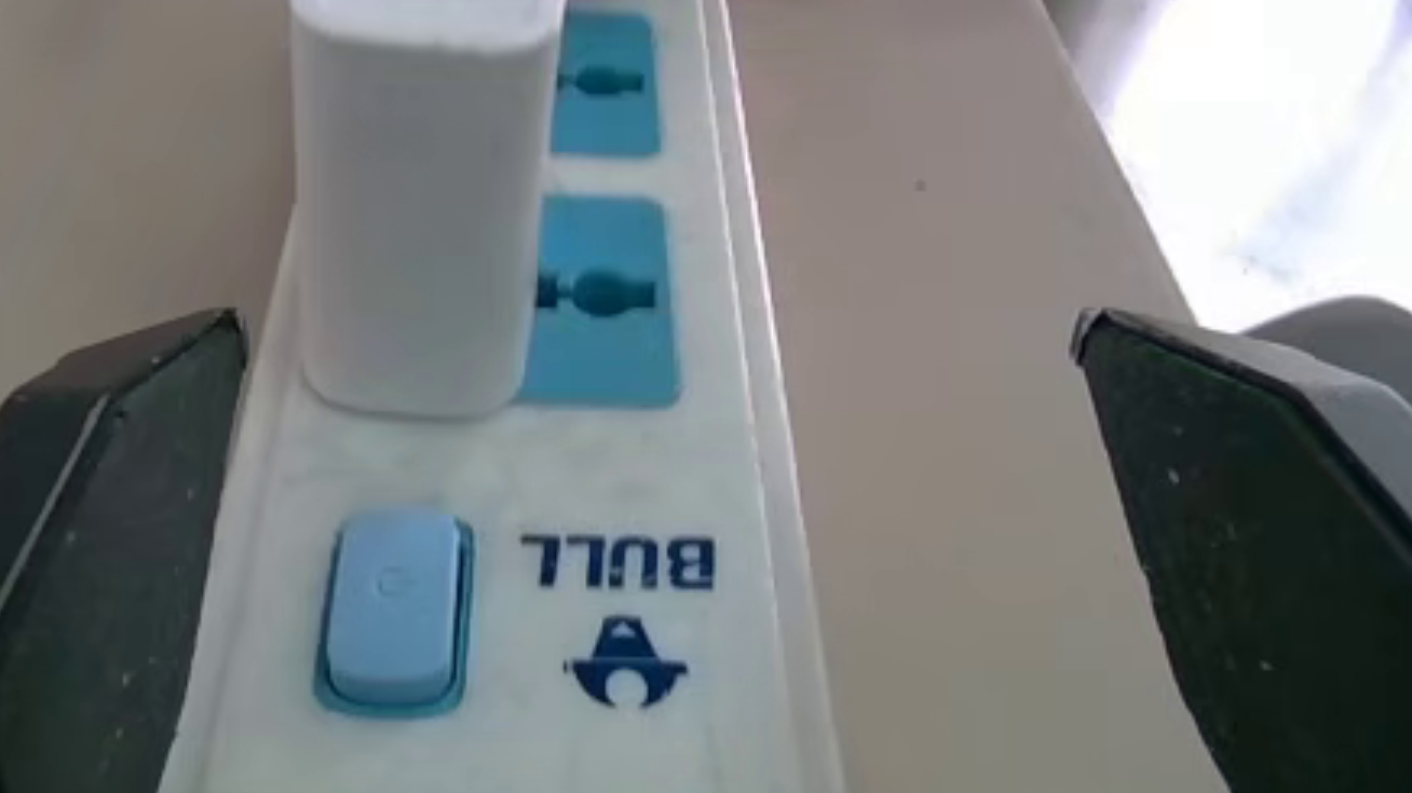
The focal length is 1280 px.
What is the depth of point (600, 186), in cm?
15.9
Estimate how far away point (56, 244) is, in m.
0.187
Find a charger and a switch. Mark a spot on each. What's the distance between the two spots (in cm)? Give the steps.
Charger: at (435, 131), depth ≈ 11.1 cm
Switch: at (396, 616), depth ≈ 11.5 cm
Difference across the image ≈ 4.4 cm
Depth difference = 11.5 − 11.1 = 0.4 cm
Distance = √(difference across the image² + depth difference²) = √(4.4² + 0.4²) = 4.4 cm
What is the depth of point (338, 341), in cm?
12.9
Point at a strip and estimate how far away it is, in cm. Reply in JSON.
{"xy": [746, 597], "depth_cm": 12.0}
